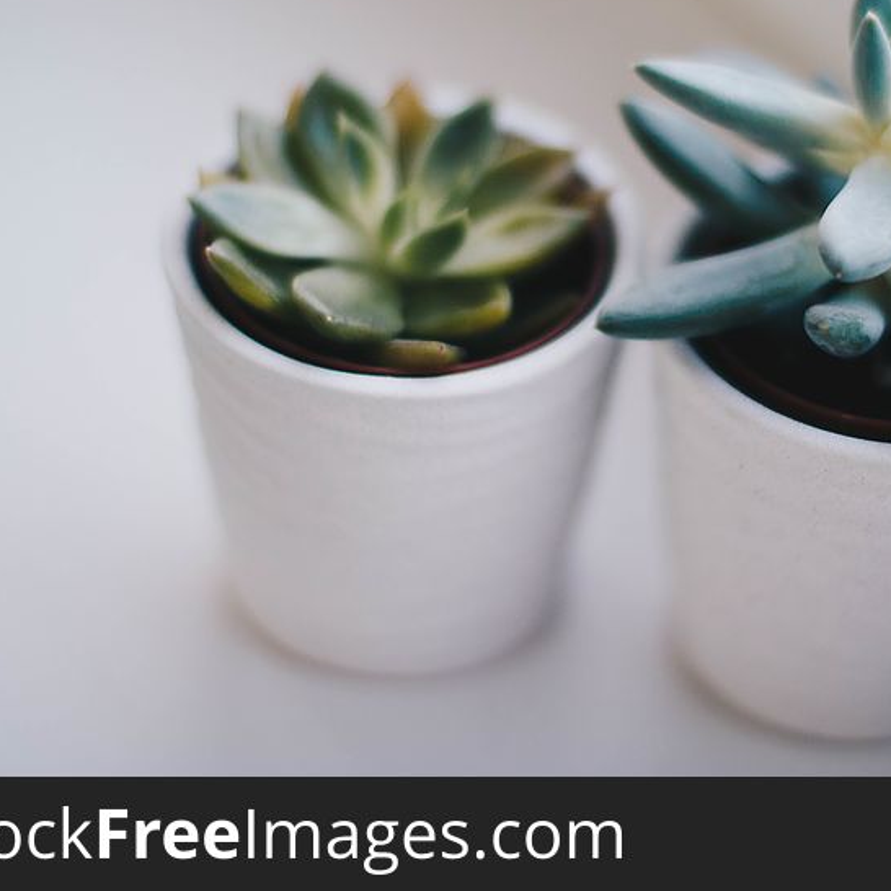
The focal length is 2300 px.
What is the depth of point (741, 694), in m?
0.35
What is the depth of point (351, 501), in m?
0.32
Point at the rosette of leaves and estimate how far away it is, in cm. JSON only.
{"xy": [878, 193], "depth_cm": 29.8}
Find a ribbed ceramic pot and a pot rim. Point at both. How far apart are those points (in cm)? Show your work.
Ribbed ceramic pot: pixel (398, 474), depth ≈ 31.9 cm
Pot rim: pixel (431, 384), depth ≈ 31.1 cm
Difference in the image plane ≈ 1.4 cm
Depth difference = 31.9 - 31.1 = 0.8 cm
Distance = √(difference in the image plane² + depth difference²) = √(1.4² + 0.8²) = 1.6 cm
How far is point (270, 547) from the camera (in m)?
0.34
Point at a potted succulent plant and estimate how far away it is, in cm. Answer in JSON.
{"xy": [873, 364], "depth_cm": 32.2}
